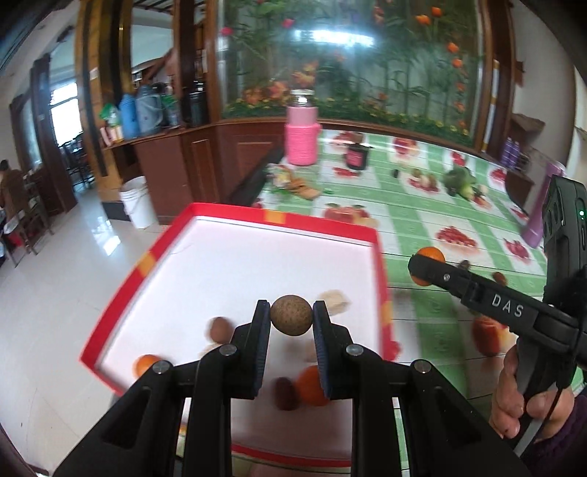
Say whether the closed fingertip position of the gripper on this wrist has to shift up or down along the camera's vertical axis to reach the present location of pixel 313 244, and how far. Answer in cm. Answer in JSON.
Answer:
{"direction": "up", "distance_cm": 3.9}

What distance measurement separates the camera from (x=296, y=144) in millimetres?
486

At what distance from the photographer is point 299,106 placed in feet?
1.419

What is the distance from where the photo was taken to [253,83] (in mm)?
1118

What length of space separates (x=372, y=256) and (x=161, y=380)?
259mm

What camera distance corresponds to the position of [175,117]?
3.935 feet

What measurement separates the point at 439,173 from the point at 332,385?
70.2cm

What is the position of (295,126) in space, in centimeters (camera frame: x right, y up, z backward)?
(1.0, 27.5, -46.0)

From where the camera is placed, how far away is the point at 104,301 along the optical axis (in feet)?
3.390

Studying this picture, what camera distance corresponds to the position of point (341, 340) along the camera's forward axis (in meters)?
0.086

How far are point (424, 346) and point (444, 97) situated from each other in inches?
63.10

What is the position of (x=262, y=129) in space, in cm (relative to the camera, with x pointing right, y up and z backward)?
(-17.2, 71.8, -123.1)

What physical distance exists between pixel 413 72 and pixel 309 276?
4.941ft

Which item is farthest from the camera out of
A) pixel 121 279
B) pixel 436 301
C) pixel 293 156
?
pixel 121 279

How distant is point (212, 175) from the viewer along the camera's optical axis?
1.449m

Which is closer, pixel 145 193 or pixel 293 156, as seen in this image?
pixel 293 156

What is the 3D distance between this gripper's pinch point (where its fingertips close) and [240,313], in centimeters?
9.6

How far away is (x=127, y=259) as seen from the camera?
1.326 metres

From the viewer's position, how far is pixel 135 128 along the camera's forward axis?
112.2 cm

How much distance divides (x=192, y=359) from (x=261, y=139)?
135.4 centimetres

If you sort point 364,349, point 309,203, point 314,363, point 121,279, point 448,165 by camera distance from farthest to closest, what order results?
point 121,279
point 448,165
point 309,203
point 314,363
point 364,349

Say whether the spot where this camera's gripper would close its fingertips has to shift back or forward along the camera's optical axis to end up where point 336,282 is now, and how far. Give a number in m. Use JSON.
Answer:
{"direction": "forward", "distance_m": 0.113}

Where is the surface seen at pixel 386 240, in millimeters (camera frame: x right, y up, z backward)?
(139, 11, -309)

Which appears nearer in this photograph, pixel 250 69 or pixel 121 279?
pixel 250 69

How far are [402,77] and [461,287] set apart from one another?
1500 mm

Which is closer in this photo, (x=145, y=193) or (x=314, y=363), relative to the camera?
(x=314, y=363)

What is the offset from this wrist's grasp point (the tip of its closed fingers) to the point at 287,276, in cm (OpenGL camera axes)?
(-0.4, 0.4, -11.6)
